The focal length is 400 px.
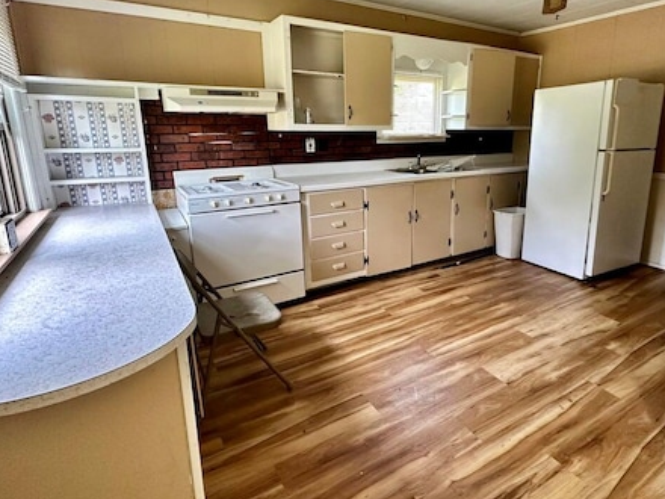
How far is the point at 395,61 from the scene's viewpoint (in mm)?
3605

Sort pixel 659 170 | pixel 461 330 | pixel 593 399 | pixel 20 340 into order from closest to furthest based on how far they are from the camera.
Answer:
pixel 20 340 < pixel 593 399 < pixel 461 330 < pixel 659 170

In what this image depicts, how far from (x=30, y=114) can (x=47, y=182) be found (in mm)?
407

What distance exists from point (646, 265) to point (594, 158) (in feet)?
4.59

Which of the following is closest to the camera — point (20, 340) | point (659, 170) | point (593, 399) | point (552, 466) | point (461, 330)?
point (20, 340)

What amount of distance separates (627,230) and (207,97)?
3657mm

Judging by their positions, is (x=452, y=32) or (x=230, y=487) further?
(x=452, y=32)

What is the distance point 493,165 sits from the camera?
14.9 feet

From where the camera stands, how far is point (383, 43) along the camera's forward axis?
3262mm

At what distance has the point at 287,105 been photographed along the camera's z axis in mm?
3027

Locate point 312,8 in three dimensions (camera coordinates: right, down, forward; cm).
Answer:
(-16, -204, 324)

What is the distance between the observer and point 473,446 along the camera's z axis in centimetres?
175

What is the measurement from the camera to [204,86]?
289 centimetres

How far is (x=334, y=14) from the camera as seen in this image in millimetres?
3327

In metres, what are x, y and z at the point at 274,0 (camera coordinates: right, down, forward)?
(-0.45, -1.99, 3.11)

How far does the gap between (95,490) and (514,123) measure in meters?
4.41

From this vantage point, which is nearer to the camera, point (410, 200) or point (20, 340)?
point (20, 340)

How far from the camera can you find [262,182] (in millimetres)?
3222

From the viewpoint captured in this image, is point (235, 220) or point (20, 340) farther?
point (235, 220)

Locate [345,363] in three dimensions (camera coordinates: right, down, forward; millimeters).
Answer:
(92, 654, 2390)

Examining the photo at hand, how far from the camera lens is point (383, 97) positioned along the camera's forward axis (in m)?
3.40

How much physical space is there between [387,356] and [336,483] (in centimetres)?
89

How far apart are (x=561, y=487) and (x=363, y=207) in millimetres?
2270
